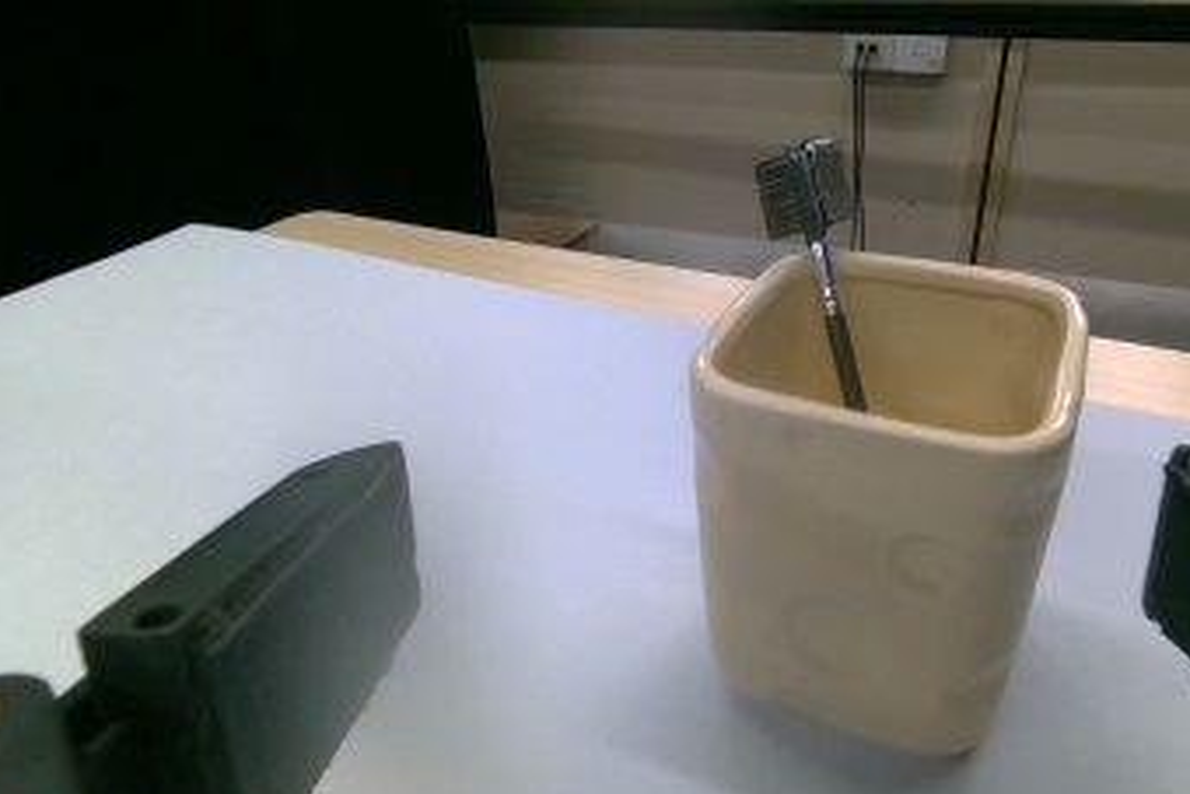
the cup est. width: 8 centimetres
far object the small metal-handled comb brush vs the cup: The small metal-handled comb brush
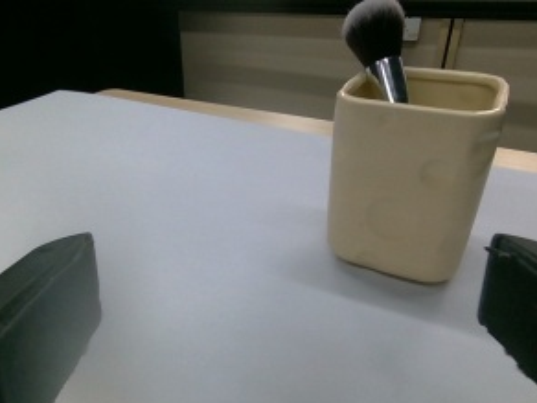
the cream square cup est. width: 8 centimetres
